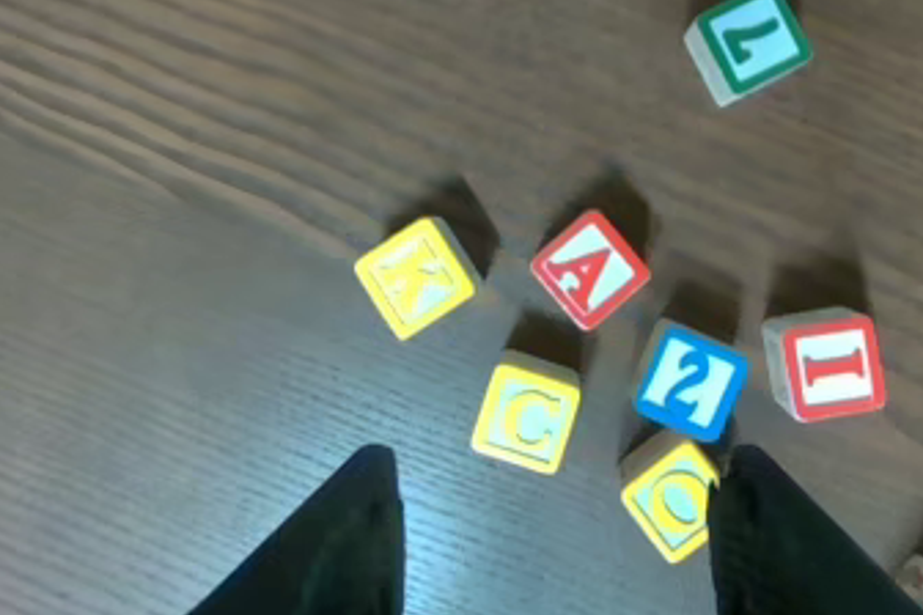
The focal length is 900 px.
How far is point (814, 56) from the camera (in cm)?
32.4
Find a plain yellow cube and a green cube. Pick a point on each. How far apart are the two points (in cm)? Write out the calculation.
Plain yellow cube: pixel (668, 473), depth ≈ 29.0 cm
Green cube: pixel (748, 45), depth ≈ 29.4 cm
Difference across the image ≈ 14.2 cm
Depth difference = 29.4 − 29.0 = 0.4 cm
Distance = √(difference across the image² + depth difference²) = √(14.2² + 0.4²) = 14.2 cm
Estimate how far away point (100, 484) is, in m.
0.322
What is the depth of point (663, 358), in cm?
29.1
